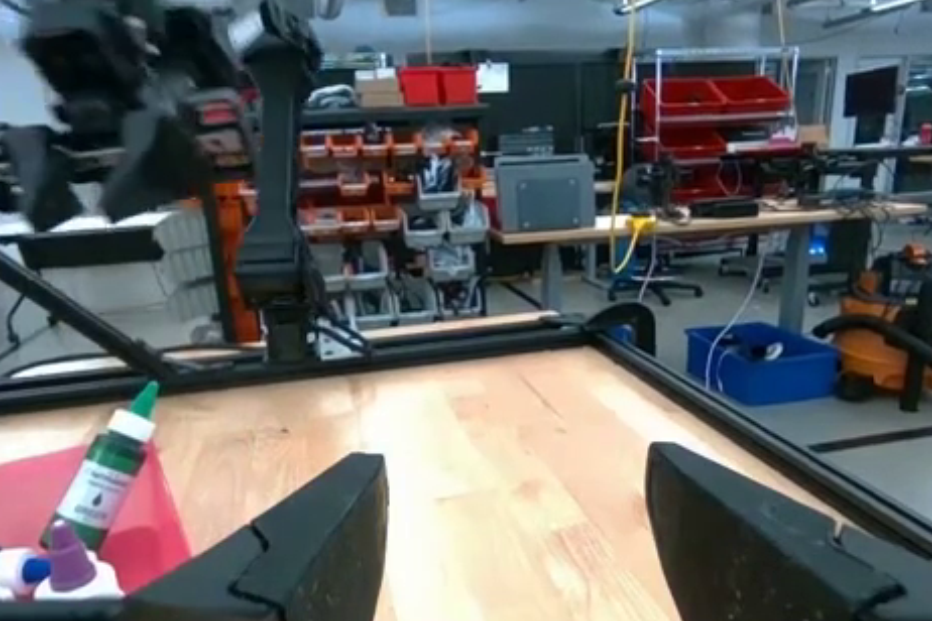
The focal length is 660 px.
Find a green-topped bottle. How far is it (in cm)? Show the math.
Position in the image: (111, 474)
Edges: (88, 447), (138, 473)
Apparent size = √((138 − 88)² + (473 − 447)²) = 56 px
Real size ≈ 3.5 cm
Distance = focal length × real size ÷ apparent size = 660 × 3.5 ÷ 56 = 41.2 cm
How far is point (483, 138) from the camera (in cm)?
217.0
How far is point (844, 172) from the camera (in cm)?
317.8
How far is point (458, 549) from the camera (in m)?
0.419
